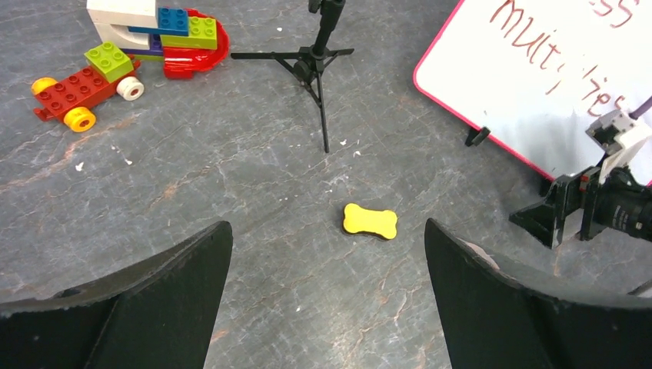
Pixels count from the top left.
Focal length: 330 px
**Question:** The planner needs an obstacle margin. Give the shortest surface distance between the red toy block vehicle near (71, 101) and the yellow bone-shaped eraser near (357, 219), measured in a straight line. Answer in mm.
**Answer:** 280 millimeters.

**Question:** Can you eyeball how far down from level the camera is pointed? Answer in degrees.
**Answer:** 65 deg.

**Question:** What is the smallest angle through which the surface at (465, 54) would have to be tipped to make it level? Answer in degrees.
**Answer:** 39 deg.

